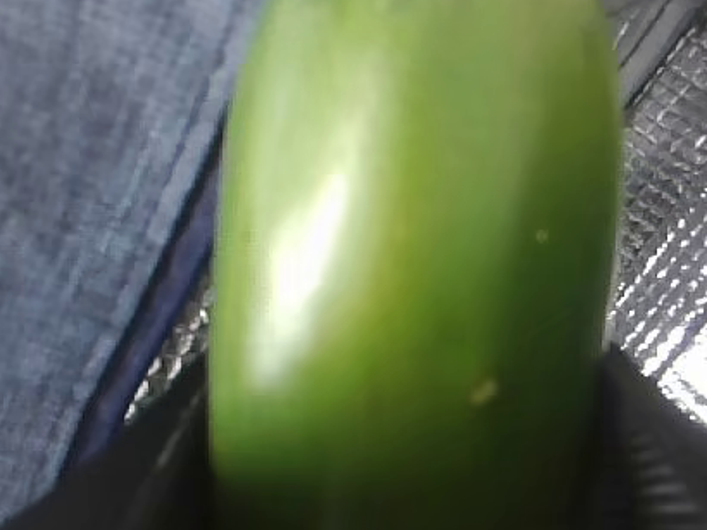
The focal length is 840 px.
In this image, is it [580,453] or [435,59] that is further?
[580,453]

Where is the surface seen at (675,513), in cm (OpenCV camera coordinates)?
(3.1, 2.4, 8.0)

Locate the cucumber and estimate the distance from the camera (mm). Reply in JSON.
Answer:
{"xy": [411, 277], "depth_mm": 80}

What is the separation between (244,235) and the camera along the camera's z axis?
87mm

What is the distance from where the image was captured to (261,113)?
85 millimetres

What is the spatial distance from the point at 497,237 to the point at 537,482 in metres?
0.030

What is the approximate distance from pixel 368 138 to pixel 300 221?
1.0cm

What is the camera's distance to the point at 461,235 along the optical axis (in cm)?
7.9

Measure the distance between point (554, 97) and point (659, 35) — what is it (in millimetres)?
197

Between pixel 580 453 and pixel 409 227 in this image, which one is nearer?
pixel 409 227

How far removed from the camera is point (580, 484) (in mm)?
101

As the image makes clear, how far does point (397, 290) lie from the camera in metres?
0.080

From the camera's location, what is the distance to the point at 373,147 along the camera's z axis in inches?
3.09

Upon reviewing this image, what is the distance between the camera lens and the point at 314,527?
88 millimetres

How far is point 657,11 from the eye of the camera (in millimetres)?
255

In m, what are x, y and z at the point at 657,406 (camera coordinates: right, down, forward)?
(0.035, 0.016, 0.096)
